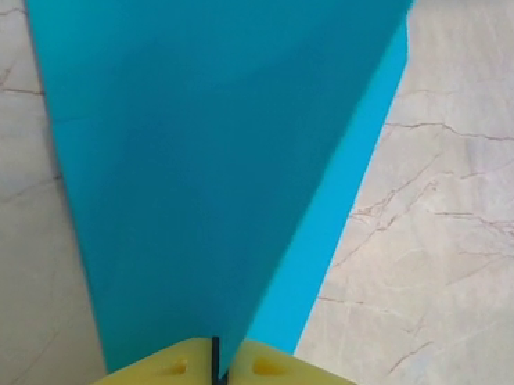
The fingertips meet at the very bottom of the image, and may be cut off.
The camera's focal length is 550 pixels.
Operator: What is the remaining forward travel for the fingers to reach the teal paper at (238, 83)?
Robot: Approx. 0.018 m
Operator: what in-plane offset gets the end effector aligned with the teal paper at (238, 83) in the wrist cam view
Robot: 0.003 m to the right / 0.045 m up
